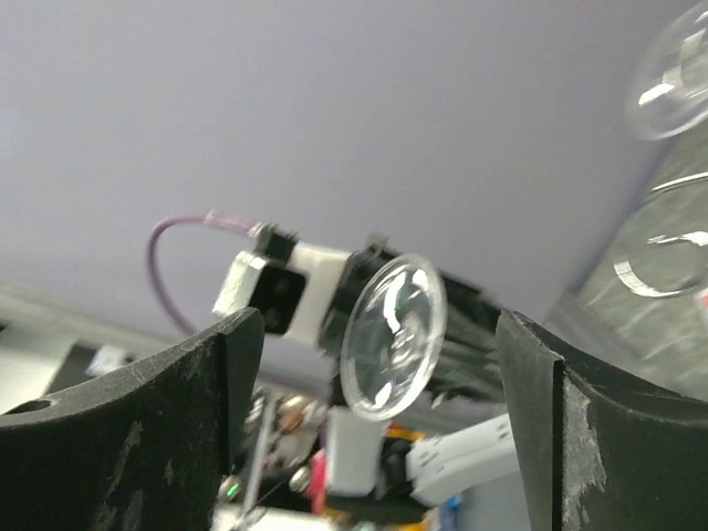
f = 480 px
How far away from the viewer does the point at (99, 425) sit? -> 7.2 cm from the camera.
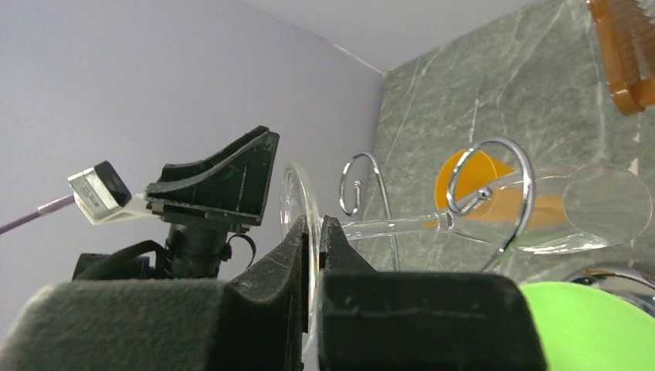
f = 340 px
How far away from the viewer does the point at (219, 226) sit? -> 31.4 cm from the camera.
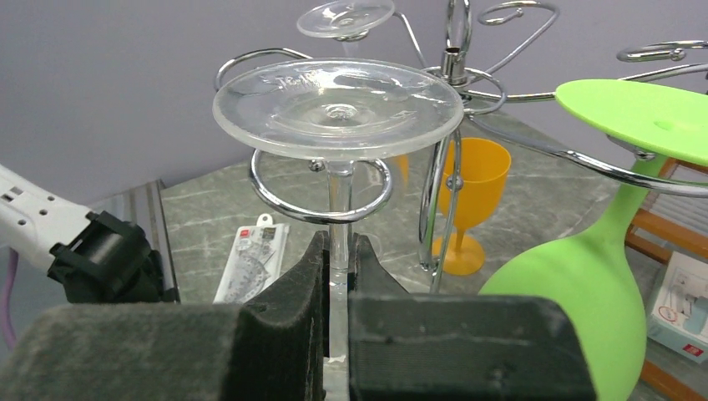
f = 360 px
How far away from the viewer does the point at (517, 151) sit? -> 67.9 cm from the camera.
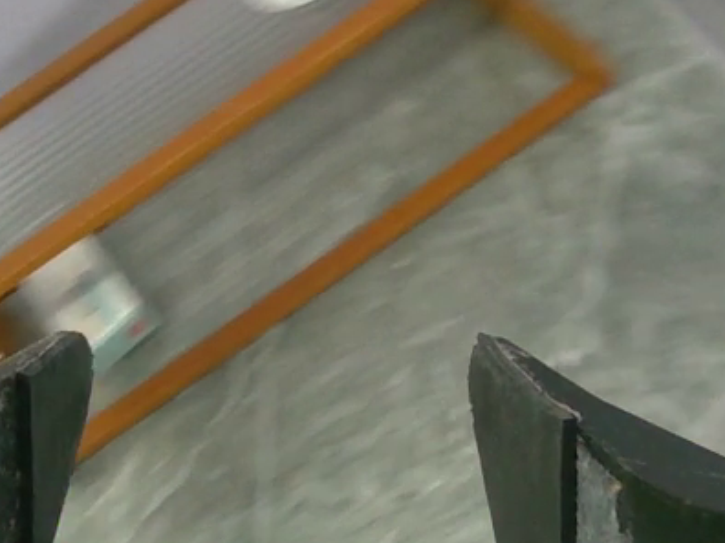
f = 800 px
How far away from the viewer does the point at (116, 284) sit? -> 56.0 cm from the camera.
